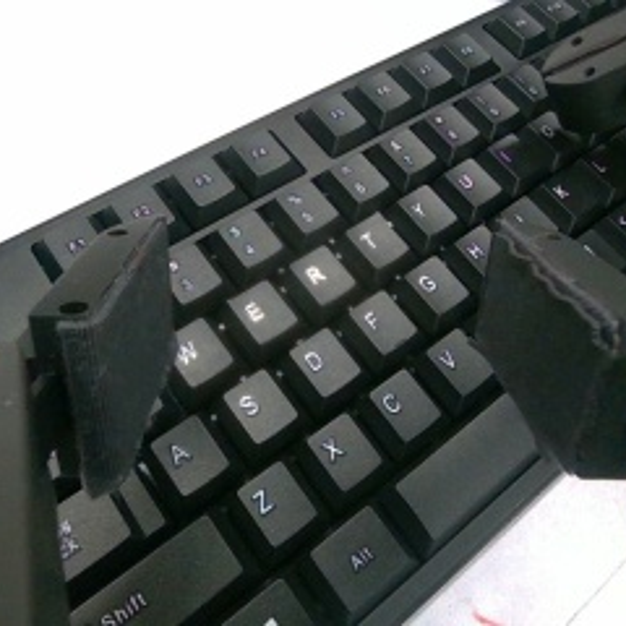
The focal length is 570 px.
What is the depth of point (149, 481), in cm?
12.3
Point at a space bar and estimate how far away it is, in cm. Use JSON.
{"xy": [470, 468], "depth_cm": 13.0}
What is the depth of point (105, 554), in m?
0.113
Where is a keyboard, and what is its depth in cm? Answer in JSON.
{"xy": [288, 517], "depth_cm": 12.0}
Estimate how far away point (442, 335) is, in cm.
14.7
